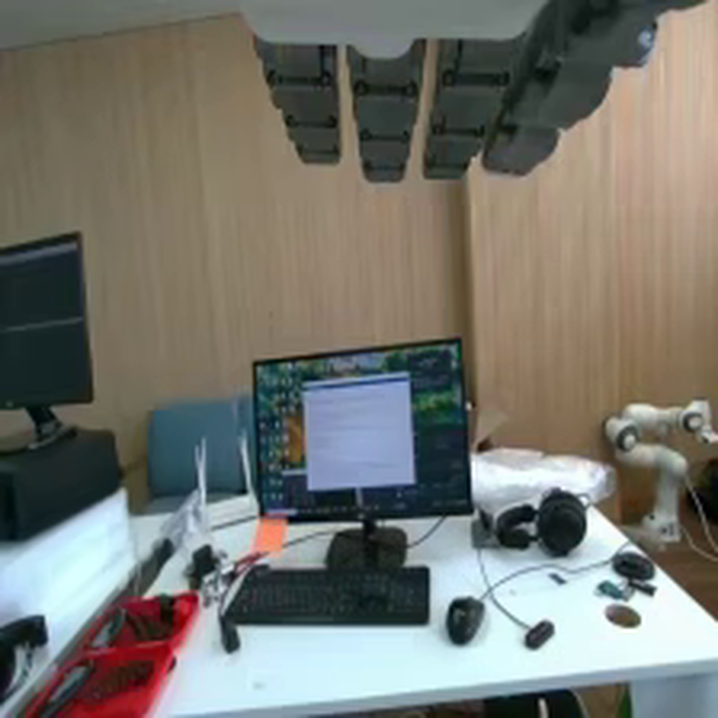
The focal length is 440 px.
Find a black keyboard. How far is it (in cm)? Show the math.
Pixel: (267, 597)
Edges: (235, 596), (427, 596)
Size in pixels = 427 - 235 = 192 px
Real size: about 43.7 cm
Distance from the camera = focal length * real size / size in pixels = 440 * 43.7 / 192 = 100.1 cm
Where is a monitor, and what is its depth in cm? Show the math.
Pixel: (363, 434)
Edges: (257, 447), (465, 431)
Size in pixels = sqrt((465 - 257)^2 + (447 - 431)^2) = 209 px
Real size: about 53.0 cm
Distance from the camera = focal length * real size / size in pixels = 440 * 53.0 / 209 = 111.6 cm
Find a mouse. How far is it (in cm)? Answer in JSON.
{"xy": [466, 617], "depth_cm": 82.8}
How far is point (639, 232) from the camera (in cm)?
269.0
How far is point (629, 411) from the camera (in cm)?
249.8
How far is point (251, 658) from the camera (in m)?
0.84
